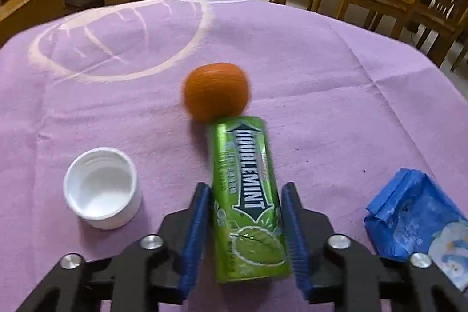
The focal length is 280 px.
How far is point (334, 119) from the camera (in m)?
0.17
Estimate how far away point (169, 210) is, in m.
0.12
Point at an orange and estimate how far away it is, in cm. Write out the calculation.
Location: (216, 90)
Endpoints: (183, 100), (249, 83)
Apparent size = sqrt((249 - 183)^2 + (100 - 83)^2) = 68 px
True size ≈ 3.5 cm
Depth = focal length * true size / apparent size = 280 * 3.5 / 68 = 14.4 cm
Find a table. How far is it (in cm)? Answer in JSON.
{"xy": [342, 95], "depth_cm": 18.4}
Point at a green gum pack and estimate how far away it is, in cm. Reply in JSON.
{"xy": [248, 197], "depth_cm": 10.7}
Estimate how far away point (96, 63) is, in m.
0.17
